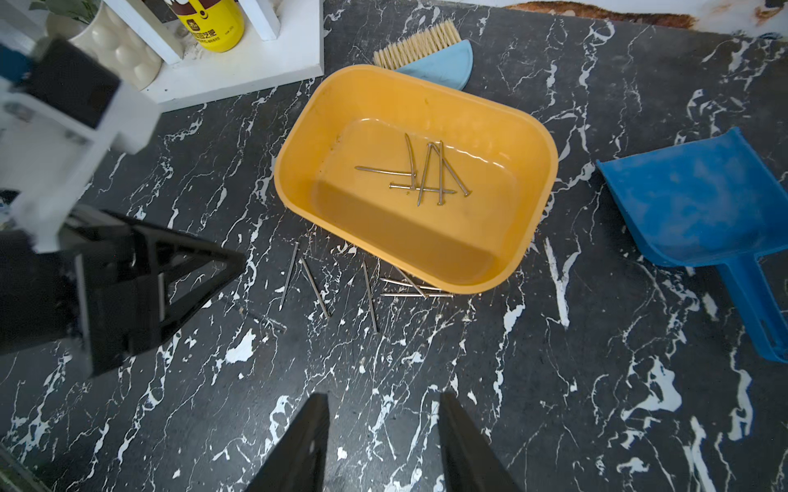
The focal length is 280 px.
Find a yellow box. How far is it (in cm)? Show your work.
Pixel: (461, 243)
Opposite edges: (304, 109), (535, 227)
Size in pixels = sqrt((535 - 304)^2 + (227 - 109)^2) = 259 px
True size: about 24.8 cm
Depth = focal length * true size / size in pixels = 280 * 24.8 / 259 = 26.8 cm
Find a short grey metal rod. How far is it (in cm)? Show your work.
Pixel: (302, 260)
Opposite edges: (301, 258), (329, 317)
Size in pixels = sqrt((329 - 301)^2 + (317 - 258)^2) = 65 px
True size: about 7.2 cm
Depth = focal length * true size / size in pixels = 280 * 7.2 / 65 = 31.0 cm
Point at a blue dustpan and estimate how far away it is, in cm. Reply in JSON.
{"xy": [702, 200], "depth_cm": 25.5}
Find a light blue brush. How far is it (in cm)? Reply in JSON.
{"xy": [433, 57], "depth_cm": 35.1}
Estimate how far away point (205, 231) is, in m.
0.357
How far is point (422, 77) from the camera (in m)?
0.349
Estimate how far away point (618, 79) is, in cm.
30.6
